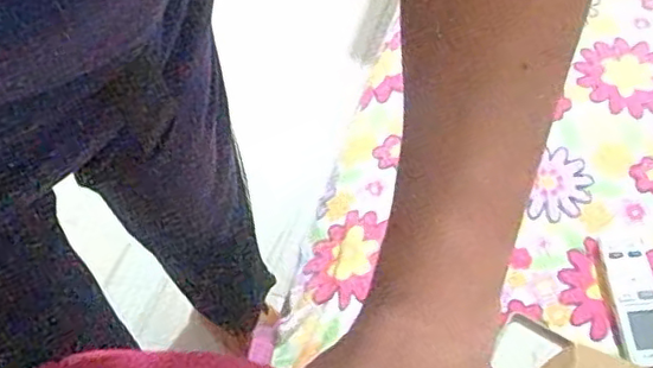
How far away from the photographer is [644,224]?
79.7cm

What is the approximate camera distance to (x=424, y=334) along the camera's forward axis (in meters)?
0.234

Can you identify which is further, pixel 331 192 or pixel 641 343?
pixel 331 192

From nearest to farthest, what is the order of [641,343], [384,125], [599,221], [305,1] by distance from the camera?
[641,343], [599,221], [384,125], [305,1]

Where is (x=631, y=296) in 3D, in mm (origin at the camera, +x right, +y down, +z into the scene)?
(332, 122, 743)

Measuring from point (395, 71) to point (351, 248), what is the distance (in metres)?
0.277

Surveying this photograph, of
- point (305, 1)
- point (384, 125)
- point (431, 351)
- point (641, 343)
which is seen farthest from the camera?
point (305, 1)

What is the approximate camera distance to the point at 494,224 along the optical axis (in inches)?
9.42

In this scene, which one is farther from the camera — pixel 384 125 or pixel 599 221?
pixel 384 125

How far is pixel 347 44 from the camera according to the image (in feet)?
4.824

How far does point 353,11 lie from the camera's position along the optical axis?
4.928 feet

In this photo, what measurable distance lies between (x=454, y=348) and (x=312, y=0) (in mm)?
1375

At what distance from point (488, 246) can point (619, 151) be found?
0.707m

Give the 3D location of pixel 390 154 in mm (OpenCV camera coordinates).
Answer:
(80, -36, 863)

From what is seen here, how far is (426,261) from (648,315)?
1.958 ft

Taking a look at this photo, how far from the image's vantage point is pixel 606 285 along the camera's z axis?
758mm

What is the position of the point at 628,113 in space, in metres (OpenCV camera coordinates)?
(0.393, -0.092, 0.892)

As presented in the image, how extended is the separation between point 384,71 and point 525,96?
2.359ft

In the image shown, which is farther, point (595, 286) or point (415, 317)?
point (595, 286)

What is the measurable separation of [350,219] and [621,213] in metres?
0.322

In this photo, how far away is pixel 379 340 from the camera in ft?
0.781

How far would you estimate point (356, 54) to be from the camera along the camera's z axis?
57.48 inches

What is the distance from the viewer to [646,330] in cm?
72.5
